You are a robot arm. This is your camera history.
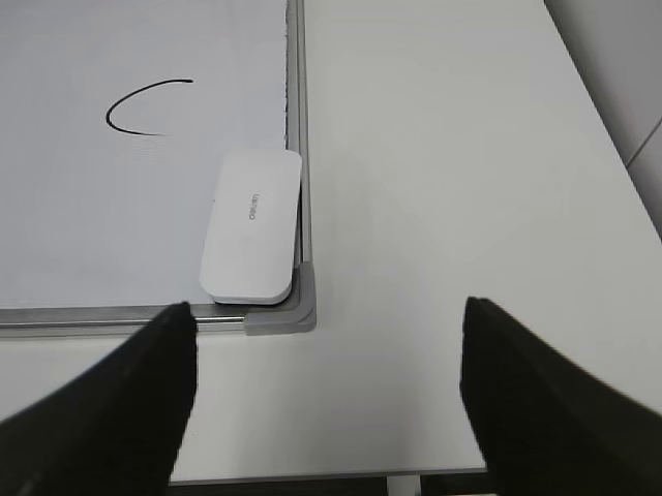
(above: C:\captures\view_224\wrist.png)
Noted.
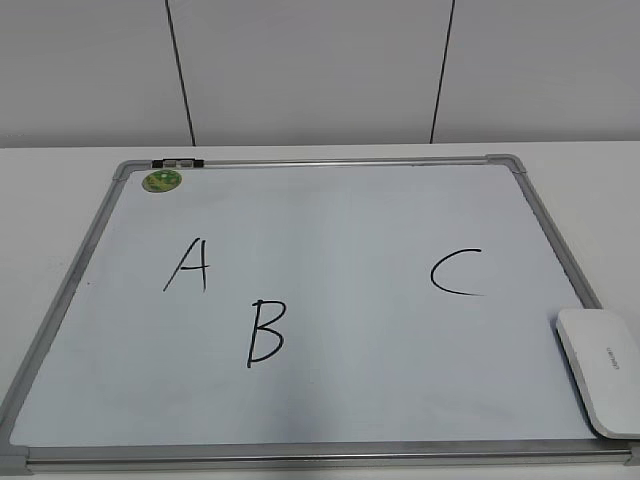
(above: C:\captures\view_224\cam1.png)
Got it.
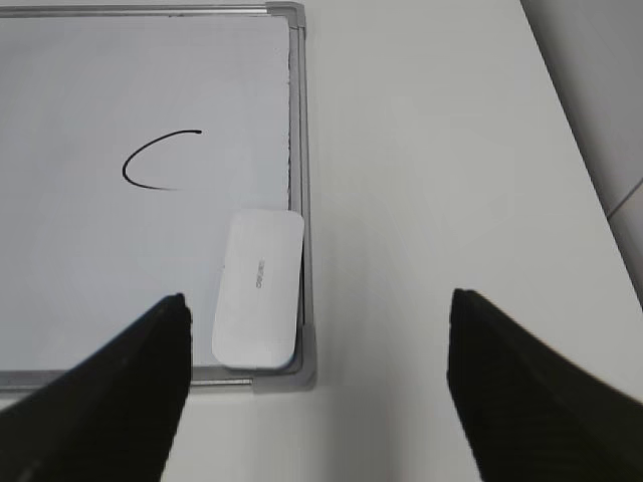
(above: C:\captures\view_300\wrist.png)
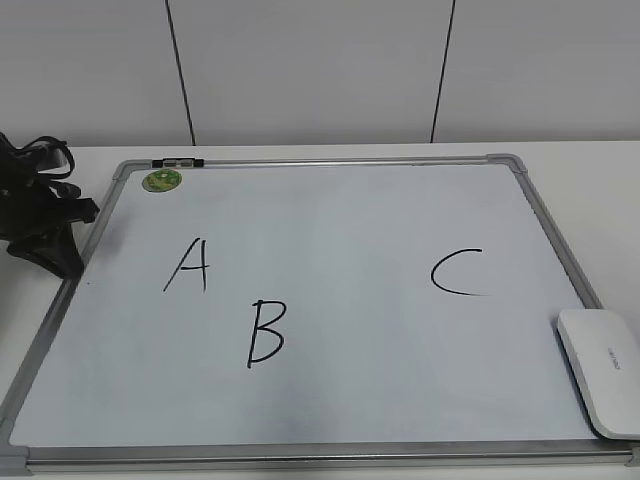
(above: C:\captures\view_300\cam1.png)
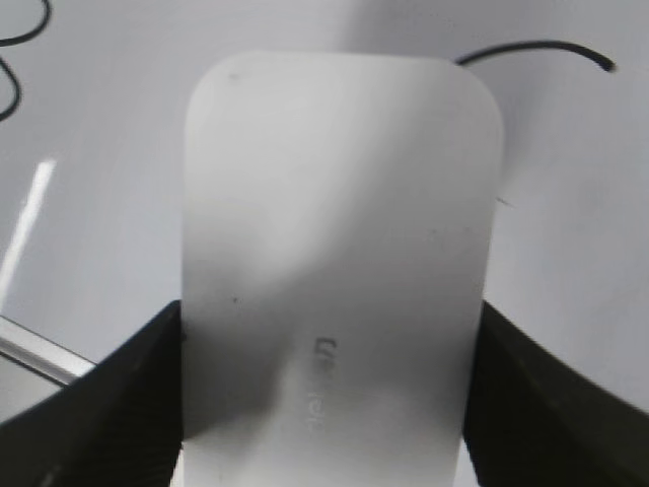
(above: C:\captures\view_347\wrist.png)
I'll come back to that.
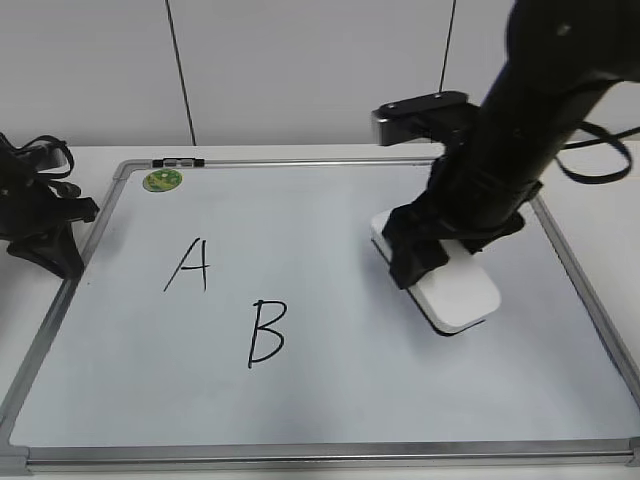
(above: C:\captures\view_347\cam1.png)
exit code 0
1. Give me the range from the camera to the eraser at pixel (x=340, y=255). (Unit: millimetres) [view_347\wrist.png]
I'd estimate 98 millimeters.
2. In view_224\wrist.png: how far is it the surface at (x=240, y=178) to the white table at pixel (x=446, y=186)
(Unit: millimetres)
Best guess: 164 millimeters.
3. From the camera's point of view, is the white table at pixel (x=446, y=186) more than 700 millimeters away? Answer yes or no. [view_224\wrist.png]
no
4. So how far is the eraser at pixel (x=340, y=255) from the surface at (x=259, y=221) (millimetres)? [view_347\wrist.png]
Straight line: 17 millimeters.
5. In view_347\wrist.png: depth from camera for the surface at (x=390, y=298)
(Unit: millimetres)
Estimated at 99 millimeters.
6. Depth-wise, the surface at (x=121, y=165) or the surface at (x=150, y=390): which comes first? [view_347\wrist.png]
the surface at (x=150, y=390)
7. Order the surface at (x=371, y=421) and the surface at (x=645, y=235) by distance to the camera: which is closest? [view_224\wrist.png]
The surface at (x=371, y=421) is closer.
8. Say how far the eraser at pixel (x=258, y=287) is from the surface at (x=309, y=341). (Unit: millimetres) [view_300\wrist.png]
approx 56 millimeters
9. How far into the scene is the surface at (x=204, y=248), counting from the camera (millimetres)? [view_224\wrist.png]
The camera is 338 millimeters from the surface at (x=204, y=248).
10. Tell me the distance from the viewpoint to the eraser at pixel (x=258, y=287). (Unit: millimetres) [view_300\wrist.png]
I'd say 375 millimeters.
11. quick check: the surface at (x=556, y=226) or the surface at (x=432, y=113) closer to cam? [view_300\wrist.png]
It's the surface at (x=556, y=226).
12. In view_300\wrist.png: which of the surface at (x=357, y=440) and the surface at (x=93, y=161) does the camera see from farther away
The farther one is the surface at (x=93, y=161).
